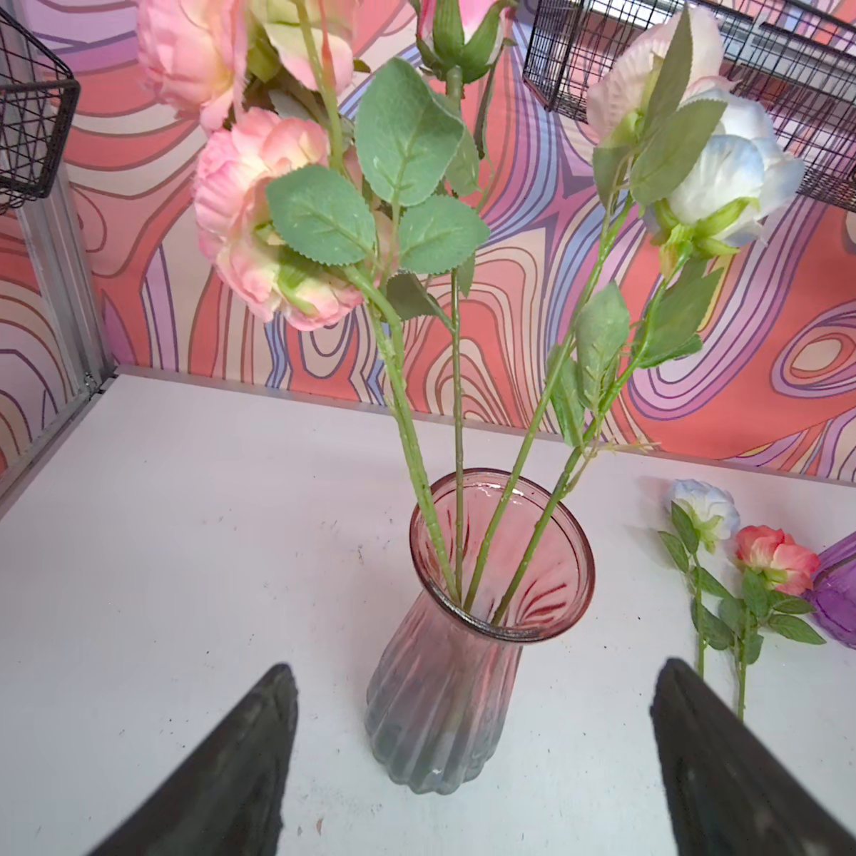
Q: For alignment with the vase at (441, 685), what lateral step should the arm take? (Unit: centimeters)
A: Just about 1.5 cm left.
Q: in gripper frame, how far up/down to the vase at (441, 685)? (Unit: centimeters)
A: The gripper should go 16.4 cm down.
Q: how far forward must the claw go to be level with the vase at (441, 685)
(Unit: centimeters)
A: Around 12.2 cm to go.
